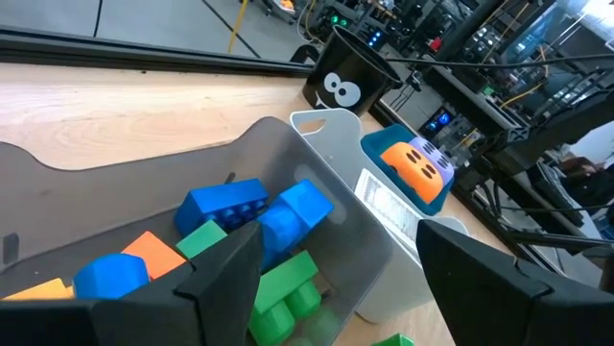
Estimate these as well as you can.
Q: Turning the picture 90 degrees anticlockwise into portrait, which half would hold the green rectangular plastic brick near (207, 234), the bottom or top?
A: bottom
Q: If the next step is backing off from the blue brick near (228, 203), which way, left or right in the camera image, should the gripper head?
A: right
